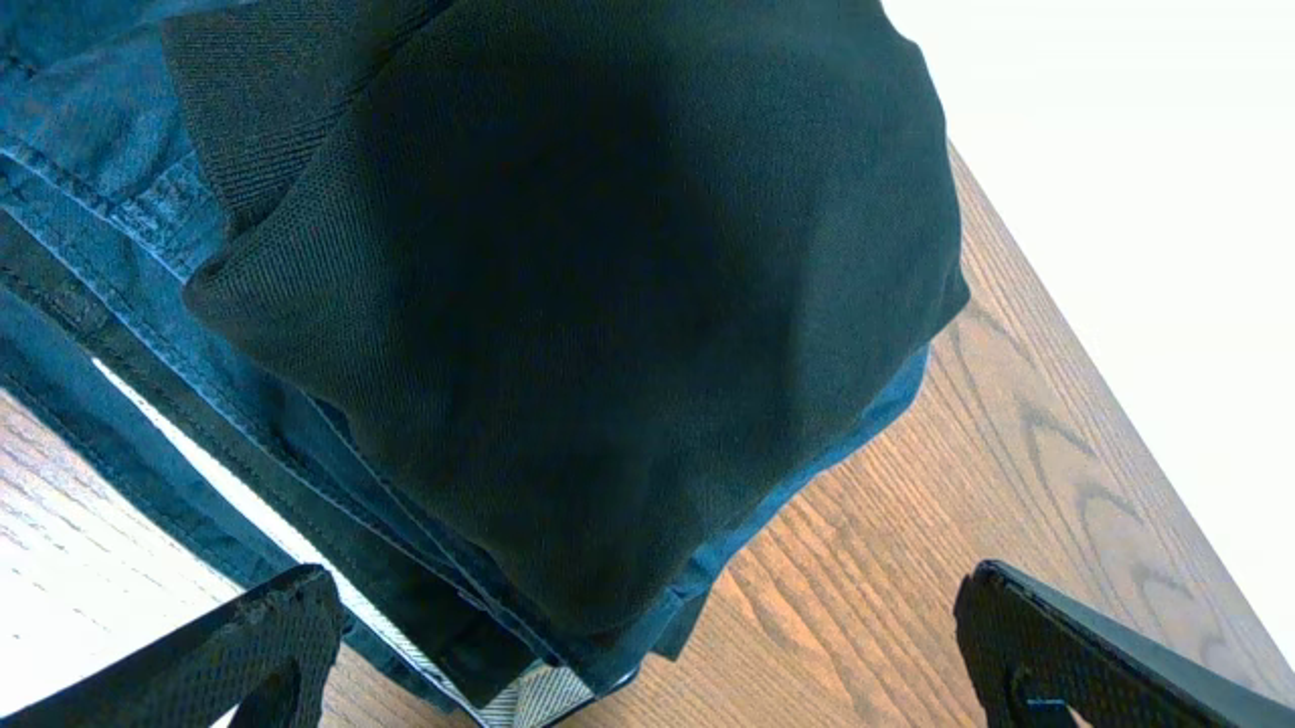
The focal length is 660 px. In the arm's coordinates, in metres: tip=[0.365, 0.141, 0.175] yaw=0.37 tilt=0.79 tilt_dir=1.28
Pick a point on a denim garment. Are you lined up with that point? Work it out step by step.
Denim garment: pixel (106, 193)
Spot straight below the gripper: (466, 534)
Error right in the picture: about -0.080 m
Error up in the picture: about 0.072 m
Picture right, in the arm's axes = (cos(yaw), sin(yaw)) = (cos(0.37), sin(0.37)) = (0.932, 0.362)
Picture up, in the arm's axes = (-sin(yaw), cos(yaw)) = (-0.362, 0.932)
Move = error right * picture right + error up * picture up = -0.080 * (0.932, 0.362) + 0.072 * (-0.362, 0.932) = (-0.101, 0.038) m
New position = tip + move = (0.365, 0.141) + (-0.101, 0.038) = (0.264, 0.179) m
Distance to move = sqrt((-0.101)^2 + 0.038^2) = 0.108 m
Lined up (within 0.02 m)? 0.108 >= 0.02, so no
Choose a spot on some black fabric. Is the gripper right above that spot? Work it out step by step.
Black fabric: pixel (591, 265)
Spot straight below the gripper: (466, 534)
Error right in the picture: about 0.020 m
Error up in the picture: about 0.067 m
Picture right, in the arm's axes = (cos(yaw), sin(yaw)) = (cos(0.37), sin(0.37)) = (0.932, 0.362)
Picture up, in the arm's axes = (-sin(yaw), cos(yaw)) = (-0.362, 0.932)
Move = error right * picture right + error up * picture up = 0.020 * (0.932, 0.362) + 0.067 * (-0.362, 0.932) = (-0.006, 0.070) m
New position = tip + move = (0.365, 0.141) + (-0.006, 0.070) = (0.359, 0.211) m
Distance to move = sqrt((-0.006)^2 + 0.070^2) = 0.070 m
Lined up (within 0.02 m)? 0.070 >= 0.02, so no
